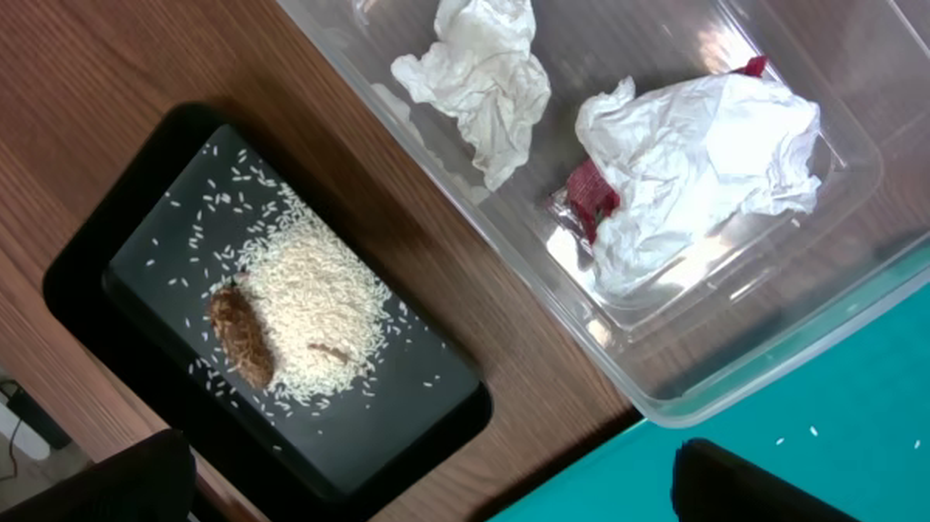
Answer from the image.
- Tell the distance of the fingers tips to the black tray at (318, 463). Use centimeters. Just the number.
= 31.8
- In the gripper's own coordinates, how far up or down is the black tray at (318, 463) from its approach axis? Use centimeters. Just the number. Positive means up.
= -22.1
